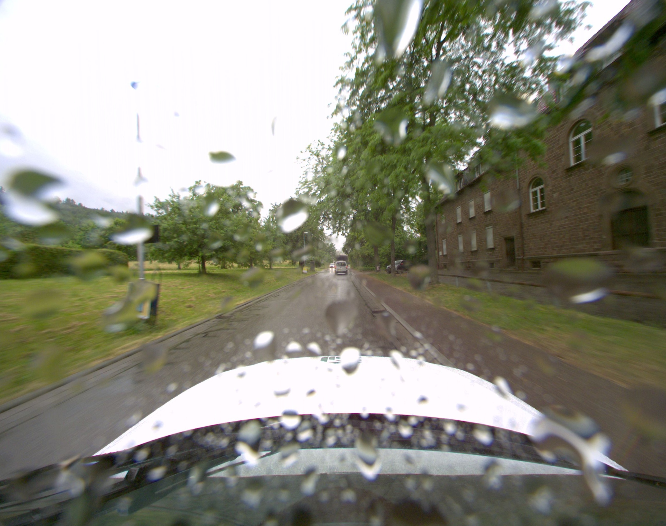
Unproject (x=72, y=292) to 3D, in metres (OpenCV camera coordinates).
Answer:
(-7.63, 0.87, 7.18)

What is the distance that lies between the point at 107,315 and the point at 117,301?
1.13 metres

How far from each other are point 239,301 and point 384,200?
712cm

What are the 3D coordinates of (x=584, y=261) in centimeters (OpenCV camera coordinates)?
(1319, 0, 1334)

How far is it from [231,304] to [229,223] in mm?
6938

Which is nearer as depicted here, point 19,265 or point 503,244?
point 19,265

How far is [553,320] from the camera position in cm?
482

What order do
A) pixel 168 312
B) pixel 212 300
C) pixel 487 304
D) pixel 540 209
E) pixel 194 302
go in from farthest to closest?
pixel 540 209, pixel 212 300, pixel 194 302, pixel 168 312, pixel 487 304

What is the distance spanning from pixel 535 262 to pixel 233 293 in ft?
63.3

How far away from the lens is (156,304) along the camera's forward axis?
21.4ft

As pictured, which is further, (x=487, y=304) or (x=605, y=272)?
(x=605, y=272)

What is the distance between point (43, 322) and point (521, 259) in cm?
2326

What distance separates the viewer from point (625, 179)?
1160 cm

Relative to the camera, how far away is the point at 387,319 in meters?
6.62

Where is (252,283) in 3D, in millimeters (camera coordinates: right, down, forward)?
(-5612, 1468, 16528)

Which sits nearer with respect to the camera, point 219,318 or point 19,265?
point 219,318

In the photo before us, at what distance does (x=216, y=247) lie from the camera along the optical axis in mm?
14527

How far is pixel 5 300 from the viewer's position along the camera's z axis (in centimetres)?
555

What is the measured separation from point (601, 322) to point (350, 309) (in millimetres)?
5542

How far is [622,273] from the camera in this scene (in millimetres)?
11038

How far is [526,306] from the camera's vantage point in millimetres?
6098

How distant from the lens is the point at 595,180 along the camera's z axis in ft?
41.5

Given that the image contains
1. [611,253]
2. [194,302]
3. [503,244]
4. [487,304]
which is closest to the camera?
[487,304]
